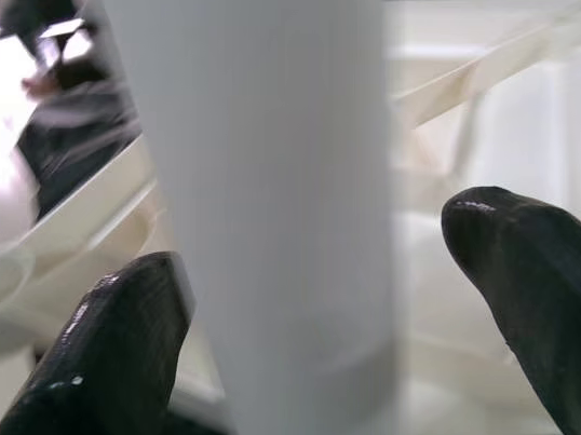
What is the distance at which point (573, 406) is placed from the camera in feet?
0.209

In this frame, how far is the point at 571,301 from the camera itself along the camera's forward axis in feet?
0.209

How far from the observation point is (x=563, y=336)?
0.212 feet

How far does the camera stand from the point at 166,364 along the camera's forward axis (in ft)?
0.253

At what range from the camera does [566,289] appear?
6.5 cm

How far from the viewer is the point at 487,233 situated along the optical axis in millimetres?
87

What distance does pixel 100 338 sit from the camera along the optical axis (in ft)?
0.216

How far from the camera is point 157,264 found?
83mm

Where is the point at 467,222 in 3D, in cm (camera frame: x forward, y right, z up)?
(9.4, 3.8, -0.1)

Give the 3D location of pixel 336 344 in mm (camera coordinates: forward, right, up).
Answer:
(91, 9, -26)

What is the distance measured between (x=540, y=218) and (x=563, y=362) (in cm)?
2.3

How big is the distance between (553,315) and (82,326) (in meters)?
0.071

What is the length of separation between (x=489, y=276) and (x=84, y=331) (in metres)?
0.075

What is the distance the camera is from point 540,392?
7.3 cm

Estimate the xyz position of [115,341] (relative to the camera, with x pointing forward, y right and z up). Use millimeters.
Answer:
(67, -27, -19)
